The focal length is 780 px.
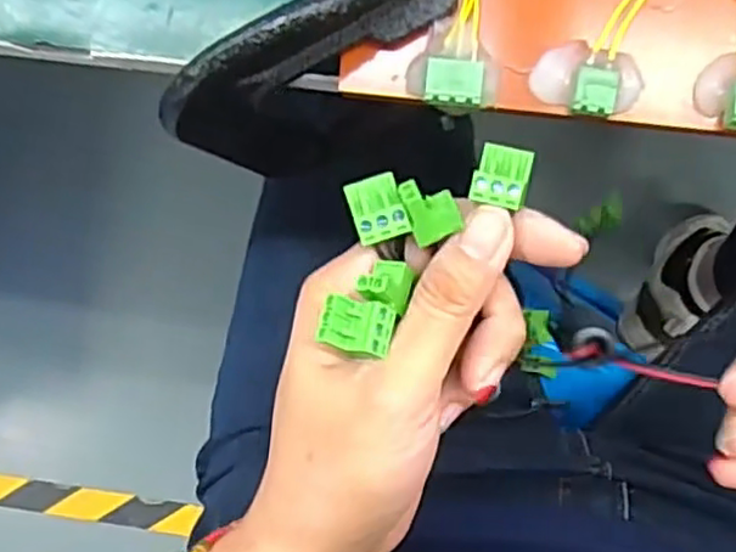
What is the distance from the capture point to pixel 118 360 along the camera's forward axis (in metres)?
1.111

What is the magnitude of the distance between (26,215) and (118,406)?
0.938 feet

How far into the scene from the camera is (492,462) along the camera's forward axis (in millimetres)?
385

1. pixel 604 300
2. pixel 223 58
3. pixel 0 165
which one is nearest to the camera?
pixel 223 58

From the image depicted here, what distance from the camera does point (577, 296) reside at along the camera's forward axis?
789 mm

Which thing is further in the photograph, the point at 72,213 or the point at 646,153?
the point at 72,213

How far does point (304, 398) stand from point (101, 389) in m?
0.951

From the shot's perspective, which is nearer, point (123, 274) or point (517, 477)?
point (517, 477)

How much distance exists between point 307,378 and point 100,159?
87.8 centimetres

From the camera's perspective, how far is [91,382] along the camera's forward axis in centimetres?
111.2

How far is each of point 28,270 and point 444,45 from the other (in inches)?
37.23

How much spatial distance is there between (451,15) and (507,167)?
1.97 inches

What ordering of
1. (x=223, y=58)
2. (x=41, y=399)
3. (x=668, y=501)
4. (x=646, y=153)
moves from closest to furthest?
(x=223, y=58)
(x=668, y=501)
(x=646, y=153)
(x=41, y=399)

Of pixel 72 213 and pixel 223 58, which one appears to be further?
pixel 72 213

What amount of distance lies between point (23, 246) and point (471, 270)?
942 mm

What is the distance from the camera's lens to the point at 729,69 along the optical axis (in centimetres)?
22.9

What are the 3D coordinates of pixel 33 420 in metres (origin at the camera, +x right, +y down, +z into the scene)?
(-0.468, 0.205, 1.125)

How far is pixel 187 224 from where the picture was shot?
109.7cm

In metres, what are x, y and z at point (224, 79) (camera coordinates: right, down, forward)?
(-0.042, -0.057, 0.238)

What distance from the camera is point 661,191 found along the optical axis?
917 mm

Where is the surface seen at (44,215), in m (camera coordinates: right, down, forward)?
(-0.413, -0.075, 1.044)

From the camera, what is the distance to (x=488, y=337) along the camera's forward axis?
0.247m

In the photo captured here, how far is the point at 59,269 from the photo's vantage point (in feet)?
3.510
